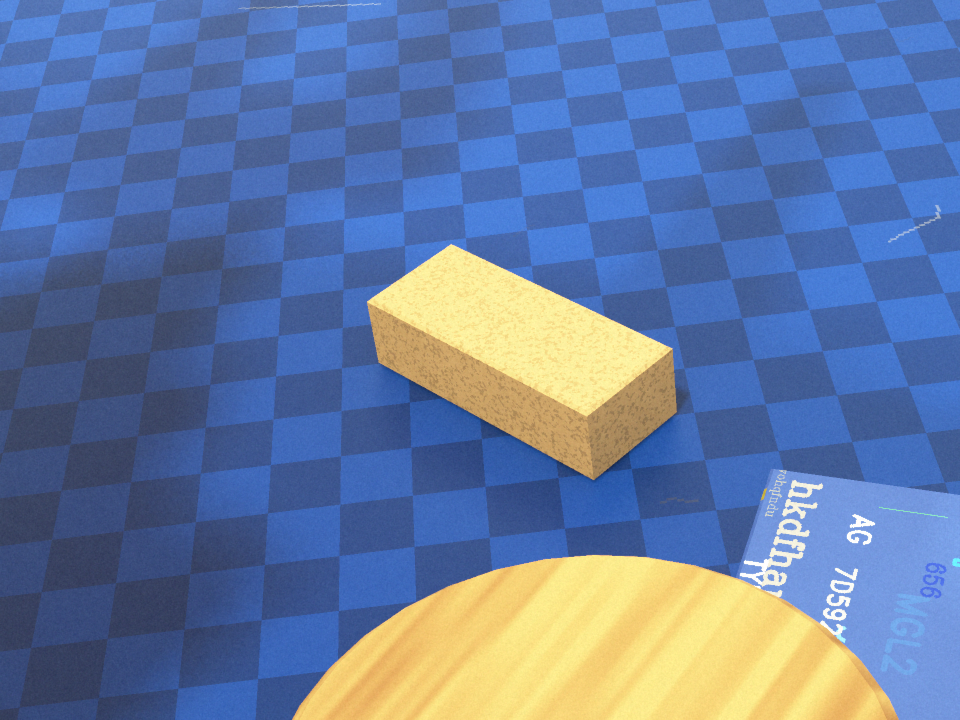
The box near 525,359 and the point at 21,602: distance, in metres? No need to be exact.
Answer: 0.13m
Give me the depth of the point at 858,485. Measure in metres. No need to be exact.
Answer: 0.36m
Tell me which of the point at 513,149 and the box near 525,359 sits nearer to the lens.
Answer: the box near 525,359
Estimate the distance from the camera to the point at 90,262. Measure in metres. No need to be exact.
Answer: 0.51m
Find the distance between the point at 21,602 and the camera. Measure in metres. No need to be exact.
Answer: 0.40m
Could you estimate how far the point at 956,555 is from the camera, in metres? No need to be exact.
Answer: 0.35m
